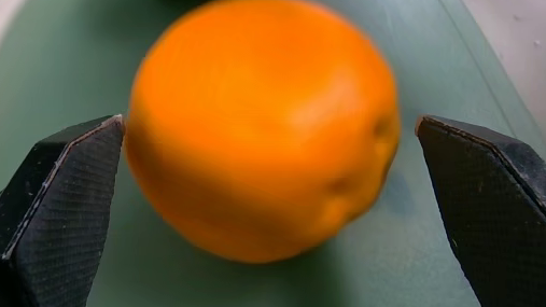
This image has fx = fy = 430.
**Question:** narrower than 0.08 m, the orange?
**Answer:** yes

**Question:** distance from camera to the orange? A rough figure will do.
**Answer:** 0.08 m

